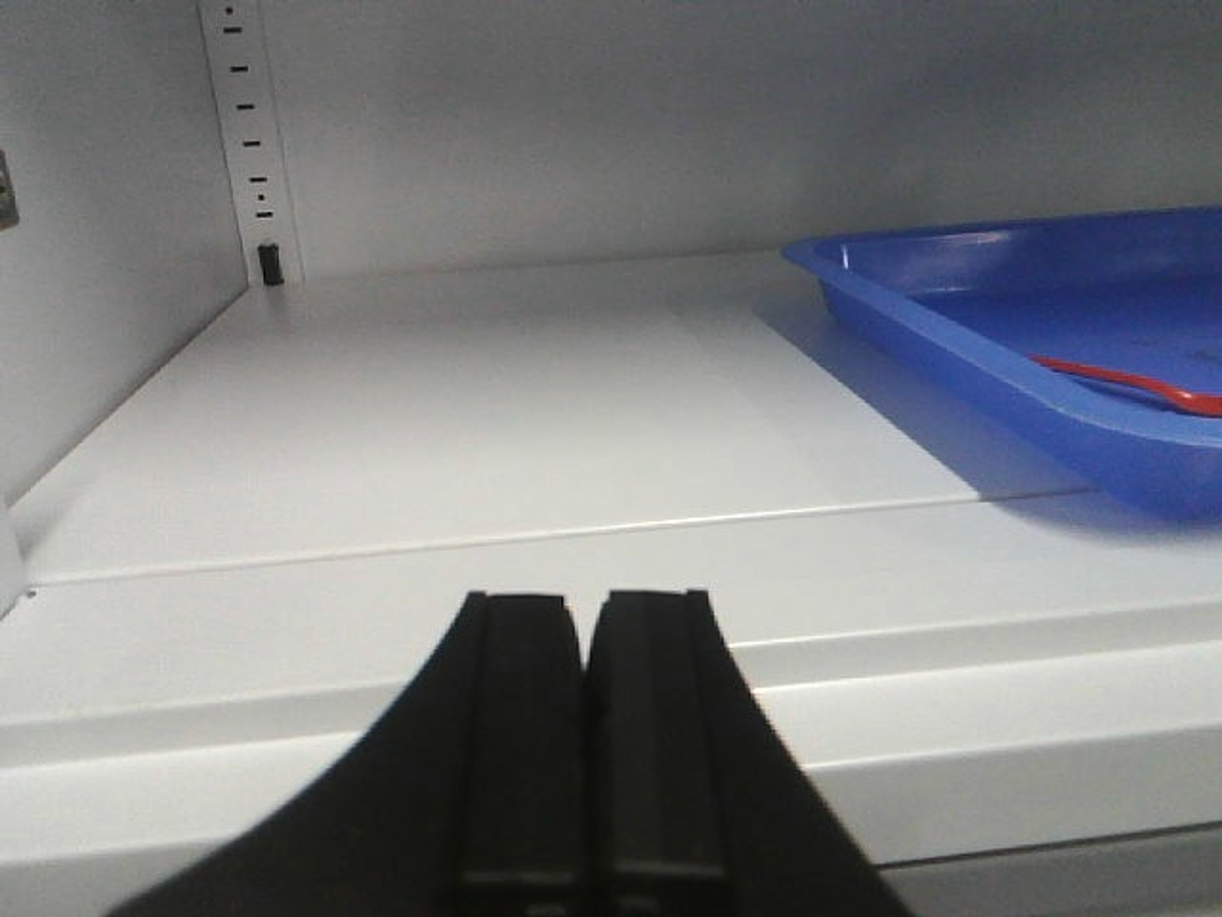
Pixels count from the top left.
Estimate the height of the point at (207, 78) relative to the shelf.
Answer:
Its height is 4.3 in.
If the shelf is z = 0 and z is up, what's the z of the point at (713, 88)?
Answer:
It's 3.4 in up.
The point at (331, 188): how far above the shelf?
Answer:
Its height is 1.9 in.
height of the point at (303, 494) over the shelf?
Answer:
Its height is 0.0 in.
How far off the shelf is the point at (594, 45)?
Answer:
It's 4.5 in up.
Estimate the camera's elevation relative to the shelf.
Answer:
The camera is at 4.4 in.
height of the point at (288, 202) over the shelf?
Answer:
It's 1.6 in up.
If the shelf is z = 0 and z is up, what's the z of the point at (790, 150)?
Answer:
It's 2.0 in up.
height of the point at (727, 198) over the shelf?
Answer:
It's 1.0 in up.
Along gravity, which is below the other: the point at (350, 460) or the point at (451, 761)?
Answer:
It's the point at (350, 460).
